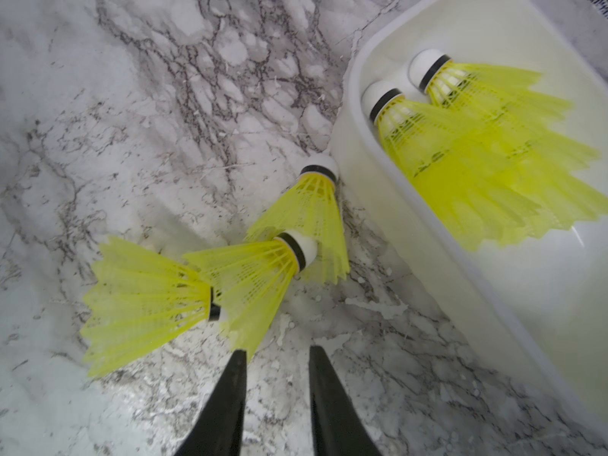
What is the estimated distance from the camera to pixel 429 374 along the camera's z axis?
198 millimetres

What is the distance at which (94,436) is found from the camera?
0.14 metres

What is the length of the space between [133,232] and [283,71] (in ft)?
0.53

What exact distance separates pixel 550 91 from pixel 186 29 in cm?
27.3

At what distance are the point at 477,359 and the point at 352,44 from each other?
0.26 meters

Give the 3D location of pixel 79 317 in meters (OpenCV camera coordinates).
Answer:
(-0.138, 0.051, 0.144)

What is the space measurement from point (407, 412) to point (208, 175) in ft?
0.69

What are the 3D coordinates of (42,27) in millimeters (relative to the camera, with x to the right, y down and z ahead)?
(-190, -136, 161)

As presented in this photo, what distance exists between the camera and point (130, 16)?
0.18 metres

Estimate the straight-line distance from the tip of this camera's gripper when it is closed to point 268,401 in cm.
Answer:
9.1

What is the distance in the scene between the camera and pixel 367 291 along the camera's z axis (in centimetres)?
19.5

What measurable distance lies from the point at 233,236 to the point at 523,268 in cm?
23.3

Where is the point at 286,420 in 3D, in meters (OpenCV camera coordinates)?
(-0.013, 0.115, 0.167)

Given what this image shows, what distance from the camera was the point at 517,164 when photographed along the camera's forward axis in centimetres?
19.0

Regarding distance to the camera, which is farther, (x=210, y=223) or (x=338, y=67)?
(x=338, y=67)

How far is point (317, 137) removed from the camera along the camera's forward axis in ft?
0.67

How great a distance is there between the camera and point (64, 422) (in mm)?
135

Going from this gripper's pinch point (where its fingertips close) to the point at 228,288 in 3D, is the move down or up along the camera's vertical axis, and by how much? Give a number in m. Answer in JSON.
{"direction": "up", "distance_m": 0.019}

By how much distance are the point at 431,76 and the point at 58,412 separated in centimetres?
32.8

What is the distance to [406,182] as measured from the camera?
138 millimetres

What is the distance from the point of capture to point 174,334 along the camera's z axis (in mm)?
126

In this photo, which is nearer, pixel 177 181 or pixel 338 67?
pixel 177 181

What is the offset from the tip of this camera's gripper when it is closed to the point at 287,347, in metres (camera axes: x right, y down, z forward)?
(-0.002, 0.027, 0.078)

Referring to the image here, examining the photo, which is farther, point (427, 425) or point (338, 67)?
point (338, 67)

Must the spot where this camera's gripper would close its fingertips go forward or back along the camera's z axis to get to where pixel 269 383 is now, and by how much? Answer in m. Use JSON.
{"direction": "forward", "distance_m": 0.072}
